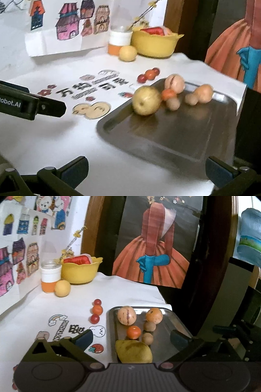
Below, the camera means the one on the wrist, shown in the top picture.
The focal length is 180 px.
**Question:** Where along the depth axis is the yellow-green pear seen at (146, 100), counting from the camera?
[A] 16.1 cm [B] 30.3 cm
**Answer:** B

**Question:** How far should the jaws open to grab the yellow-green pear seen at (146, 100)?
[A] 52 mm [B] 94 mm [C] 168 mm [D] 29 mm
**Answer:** A

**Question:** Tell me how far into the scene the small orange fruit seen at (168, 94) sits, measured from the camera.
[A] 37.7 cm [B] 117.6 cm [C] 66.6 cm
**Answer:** A

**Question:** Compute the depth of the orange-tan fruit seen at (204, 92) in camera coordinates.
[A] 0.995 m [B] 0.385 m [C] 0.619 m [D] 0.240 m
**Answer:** B

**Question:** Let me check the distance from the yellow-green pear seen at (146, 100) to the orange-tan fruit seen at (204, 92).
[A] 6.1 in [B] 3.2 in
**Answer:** A

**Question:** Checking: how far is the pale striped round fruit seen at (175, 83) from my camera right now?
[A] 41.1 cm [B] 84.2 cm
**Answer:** A

